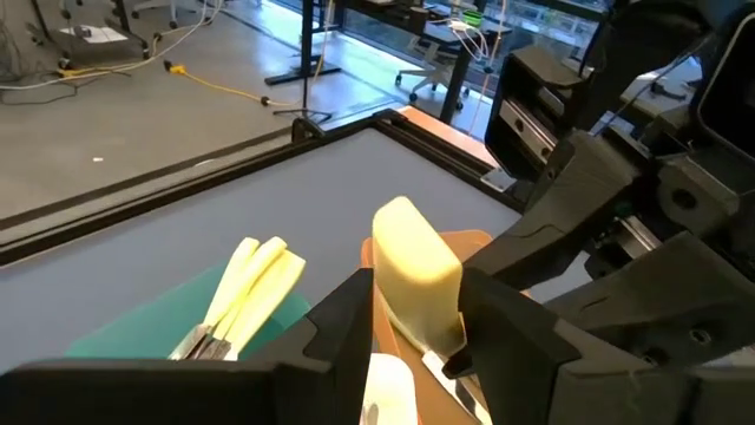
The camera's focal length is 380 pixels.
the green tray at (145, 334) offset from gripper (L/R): Left 24.5 centimeters
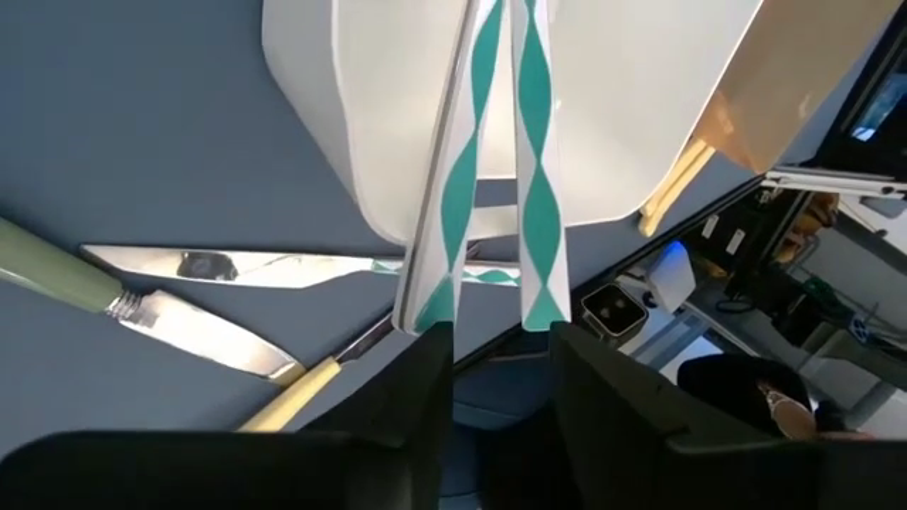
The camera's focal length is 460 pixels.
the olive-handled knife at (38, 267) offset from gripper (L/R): Left 13.6 centimeters
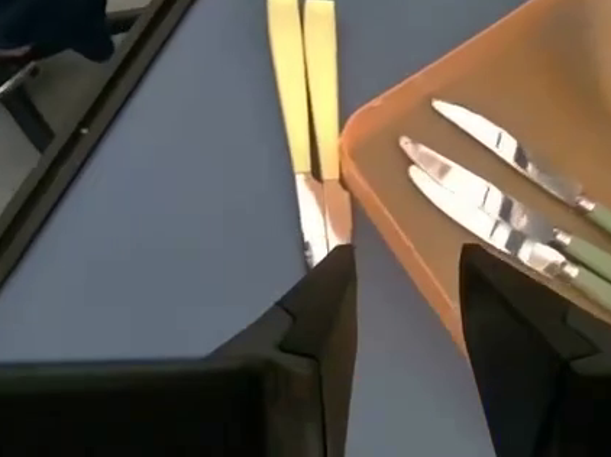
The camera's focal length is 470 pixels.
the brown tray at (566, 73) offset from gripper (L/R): Right 13.0 centimeters
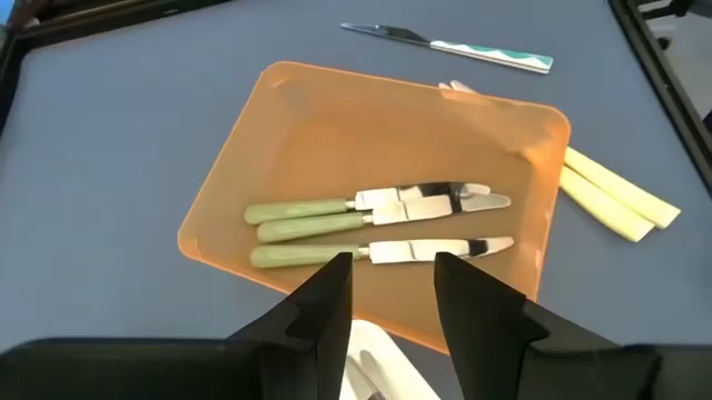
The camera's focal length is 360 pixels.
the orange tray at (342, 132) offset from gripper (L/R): Left 2.8 centimeters
